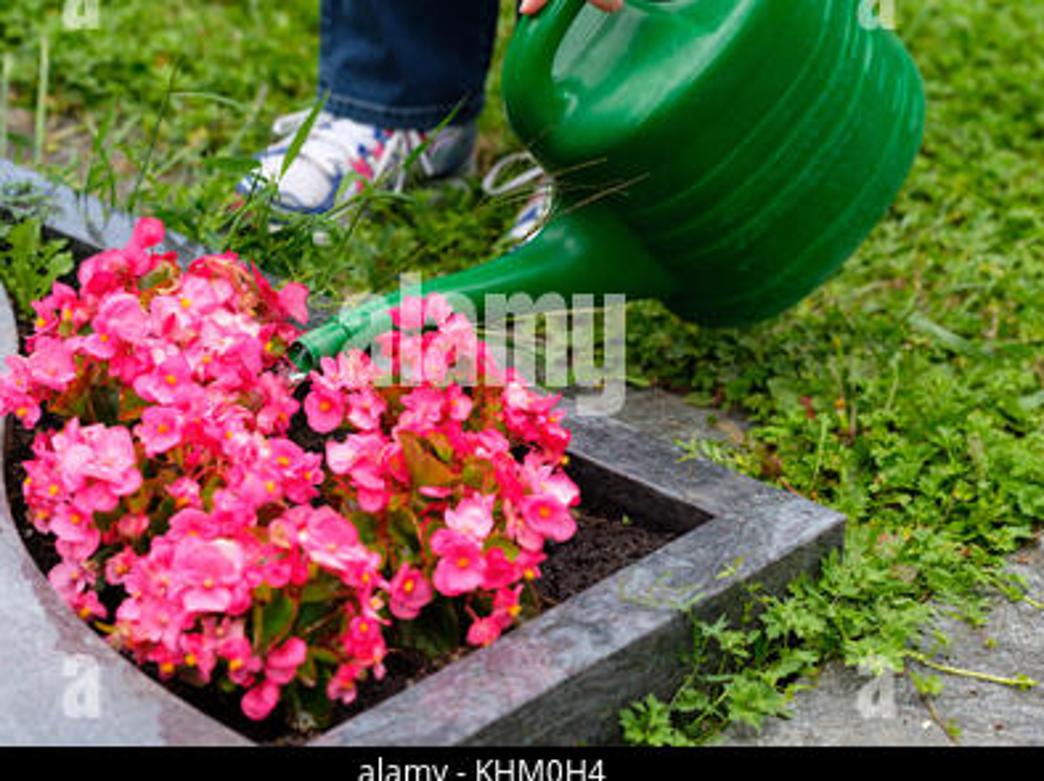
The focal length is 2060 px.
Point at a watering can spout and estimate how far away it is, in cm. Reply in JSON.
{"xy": [512, 281], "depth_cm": 163.4}
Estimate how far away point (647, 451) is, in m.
1.56
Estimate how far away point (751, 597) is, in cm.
144.5
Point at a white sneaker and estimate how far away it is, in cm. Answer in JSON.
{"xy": [353, 160], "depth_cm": 210.4}
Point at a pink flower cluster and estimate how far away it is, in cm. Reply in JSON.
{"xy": [263, 501], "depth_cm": 133.4}
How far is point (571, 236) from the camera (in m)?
1.66
